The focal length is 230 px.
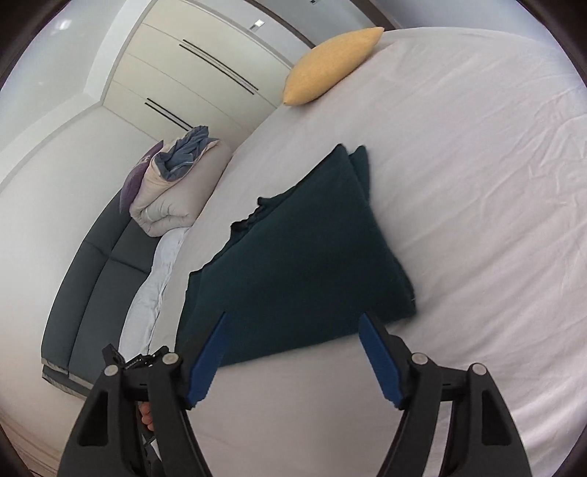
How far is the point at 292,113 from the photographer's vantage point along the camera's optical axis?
2.436 ft

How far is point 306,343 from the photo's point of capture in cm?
18.0

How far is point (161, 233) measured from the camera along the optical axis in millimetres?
1352

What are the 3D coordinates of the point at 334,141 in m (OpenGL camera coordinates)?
(0.068, 0.189, -0.344)

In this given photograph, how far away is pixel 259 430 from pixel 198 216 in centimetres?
117.9

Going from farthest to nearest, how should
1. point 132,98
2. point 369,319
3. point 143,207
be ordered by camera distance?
point 132,98
point 143,207
point 369,319

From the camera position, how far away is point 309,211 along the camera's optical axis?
269 mm

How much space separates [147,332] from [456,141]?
1.17 meters

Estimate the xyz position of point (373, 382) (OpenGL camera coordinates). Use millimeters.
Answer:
(51, -84, -121)

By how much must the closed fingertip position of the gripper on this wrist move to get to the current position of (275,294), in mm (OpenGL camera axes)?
(-22, -9, -115)

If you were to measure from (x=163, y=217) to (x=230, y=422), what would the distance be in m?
1.35

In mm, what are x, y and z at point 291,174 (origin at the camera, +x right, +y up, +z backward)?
(-5, 149, -412)

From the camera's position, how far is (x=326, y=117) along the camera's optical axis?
43.4 centimetres

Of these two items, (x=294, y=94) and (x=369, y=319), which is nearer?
(x=369, y=319)

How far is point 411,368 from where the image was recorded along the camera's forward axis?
0.216 feet

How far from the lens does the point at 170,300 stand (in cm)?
75.1

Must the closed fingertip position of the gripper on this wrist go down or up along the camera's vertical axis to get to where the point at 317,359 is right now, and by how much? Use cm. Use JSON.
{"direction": "down", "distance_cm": 4.8}

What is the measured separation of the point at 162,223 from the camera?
1.27 meters

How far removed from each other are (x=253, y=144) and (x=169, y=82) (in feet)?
5.55

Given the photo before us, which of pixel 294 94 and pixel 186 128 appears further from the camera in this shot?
pixel 186 128

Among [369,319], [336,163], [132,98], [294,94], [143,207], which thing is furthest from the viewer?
[132,98]

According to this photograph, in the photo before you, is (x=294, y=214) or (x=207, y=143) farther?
(x=207, y=143)

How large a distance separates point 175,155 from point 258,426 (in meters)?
1.35

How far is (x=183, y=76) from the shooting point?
1521 mm

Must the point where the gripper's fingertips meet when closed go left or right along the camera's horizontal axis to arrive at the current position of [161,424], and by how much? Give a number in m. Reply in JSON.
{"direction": "left", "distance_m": 0.038}

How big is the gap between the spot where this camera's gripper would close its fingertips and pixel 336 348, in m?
0.06

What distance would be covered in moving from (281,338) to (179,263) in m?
0.90
